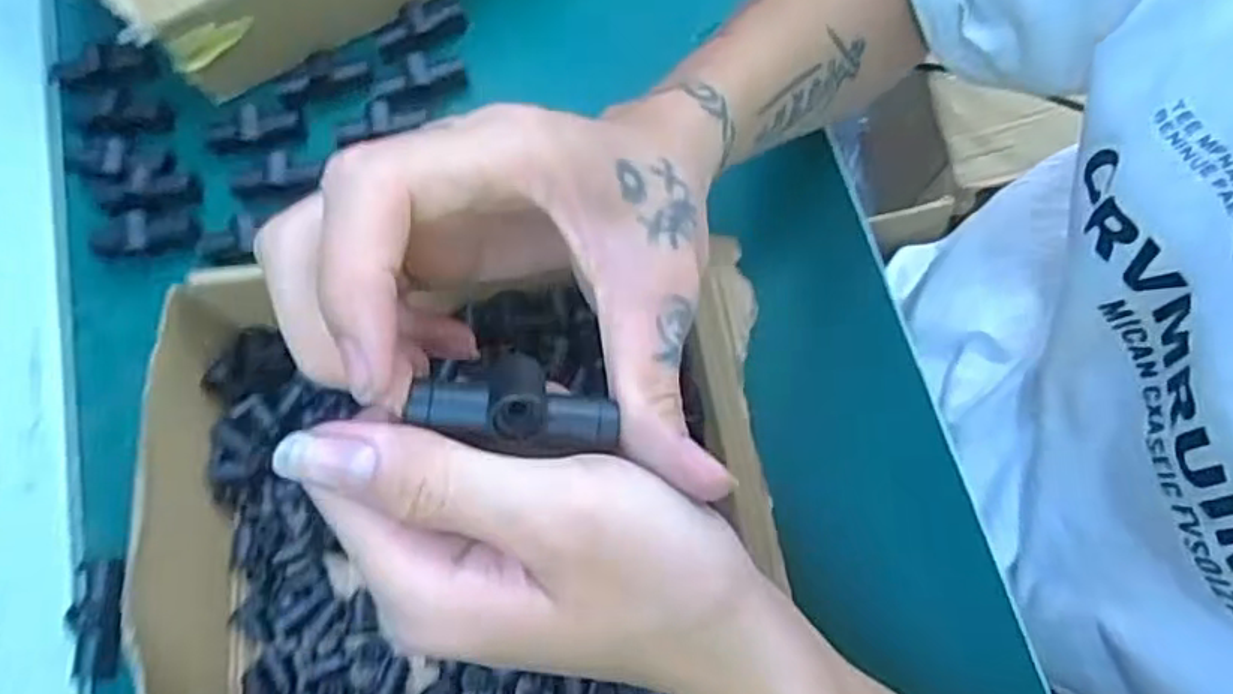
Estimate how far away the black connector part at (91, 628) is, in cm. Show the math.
Opposite edges: (96, 558), (91, 685)
Actual size ≈ 5.6 cm
Apparent size = √((96 − 91)² + (685 − 558)²) = 127 px
Focal length ≈ 840 px
Distance from the camera = focal length × actual size ÷ apparent size = 840 × 5.6 ÷ 127 = 37.0 cm
